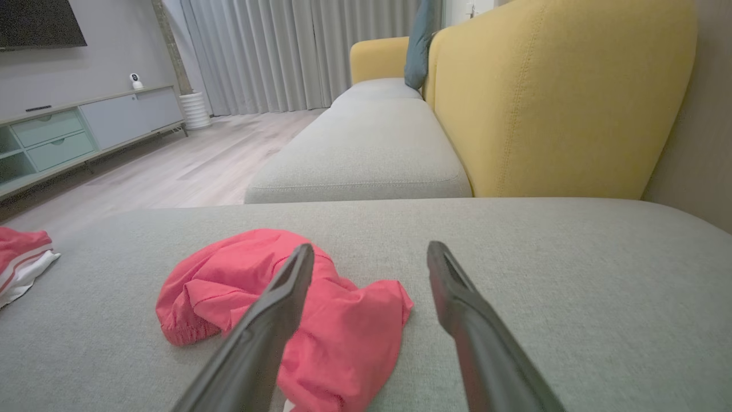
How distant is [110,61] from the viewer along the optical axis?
240.4cm

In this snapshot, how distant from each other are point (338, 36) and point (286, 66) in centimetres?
72.6

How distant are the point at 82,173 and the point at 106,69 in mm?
999

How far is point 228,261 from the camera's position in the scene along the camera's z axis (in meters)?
0.256

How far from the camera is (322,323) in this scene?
179 mm

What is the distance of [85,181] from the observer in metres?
1.948

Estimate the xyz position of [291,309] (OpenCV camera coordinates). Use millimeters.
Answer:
(-22, 24, 84)

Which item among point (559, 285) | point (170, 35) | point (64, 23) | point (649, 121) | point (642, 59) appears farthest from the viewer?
point (170, 35)

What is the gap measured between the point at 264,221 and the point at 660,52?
67.4 centimetres

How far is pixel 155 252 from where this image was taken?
0.387 metres

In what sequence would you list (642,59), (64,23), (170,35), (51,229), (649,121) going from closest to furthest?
(642,59) → (649,121) → (51,229) → (64,23) → (170,35)

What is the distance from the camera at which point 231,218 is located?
46.1 centimetres

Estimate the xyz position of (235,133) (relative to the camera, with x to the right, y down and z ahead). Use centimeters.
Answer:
(-132.0, -97.0, 281.4)

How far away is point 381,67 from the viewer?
259.5cm

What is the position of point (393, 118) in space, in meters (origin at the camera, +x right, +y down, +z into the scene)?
(0.101, -0.416, 1.057)

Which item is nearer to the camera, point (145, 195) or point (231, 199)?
point (231, 199)

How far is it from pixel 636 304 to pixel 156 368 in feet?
1.411

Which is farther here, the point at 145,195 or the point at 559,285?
the point at 145,195

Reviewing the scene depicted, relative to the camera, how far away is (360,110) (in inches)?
48.69

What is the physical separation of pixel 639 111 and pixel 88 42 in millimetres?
3579

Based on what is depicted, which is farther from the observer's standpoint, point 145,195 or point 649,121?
point 145,195

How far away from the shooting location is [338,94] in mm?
3598

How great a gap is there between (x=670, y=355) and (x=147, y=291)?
1.645ft
